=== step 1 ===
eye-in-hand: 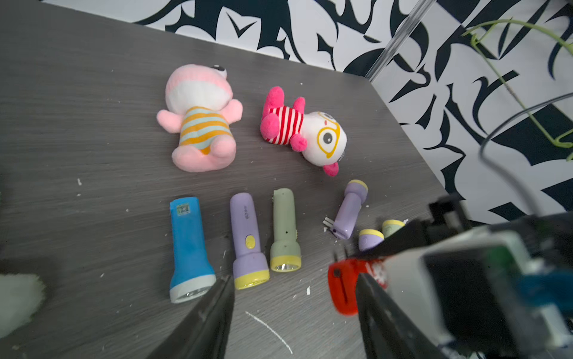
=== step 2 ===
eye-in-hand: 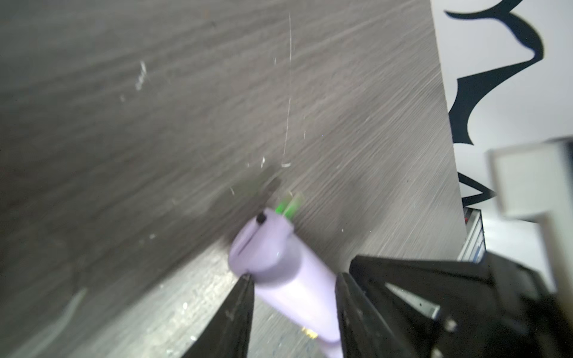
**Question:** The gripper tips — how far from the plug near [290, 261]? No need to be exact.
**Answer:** 1 cm

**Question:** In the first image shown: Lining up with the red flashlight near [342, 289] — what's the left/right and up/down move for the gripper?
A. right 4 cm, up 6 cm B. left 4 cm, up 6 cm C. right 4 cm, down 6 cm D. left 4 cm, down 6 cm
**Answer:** C.

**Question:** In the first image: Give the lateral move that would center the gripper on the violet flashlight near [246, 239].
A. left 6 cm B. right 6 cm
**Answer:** A.

